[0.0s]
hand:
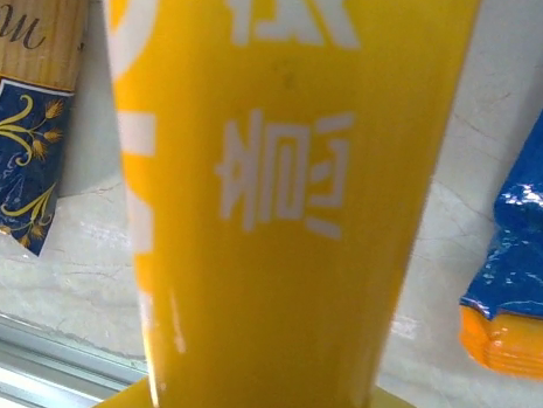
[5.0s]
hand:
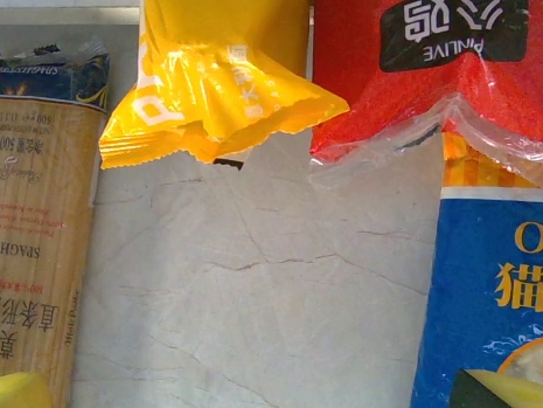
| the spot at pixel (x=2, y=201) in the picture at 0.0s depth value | 18.3 cm |
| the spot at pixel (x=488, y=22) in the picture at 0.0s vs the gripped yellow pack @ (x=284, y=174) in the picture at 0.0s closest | the gripped yellow pack @ (x=284, y=174) in the picture at 0.0s |
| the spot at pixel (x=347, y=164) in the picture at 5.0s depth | 15.9 cm |
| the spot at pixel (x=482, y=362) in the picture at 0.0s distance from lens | 16.2 cm |
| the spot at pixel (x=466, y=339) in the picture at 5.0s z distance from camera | 18.1 cm |
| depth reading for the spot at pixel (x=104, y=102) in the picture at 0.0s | 19.6 cm |
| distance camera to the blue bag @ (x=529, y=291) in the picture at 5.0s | 16.9 cm |
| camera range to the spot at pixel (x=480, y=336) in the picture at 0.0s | 16.4 cm |
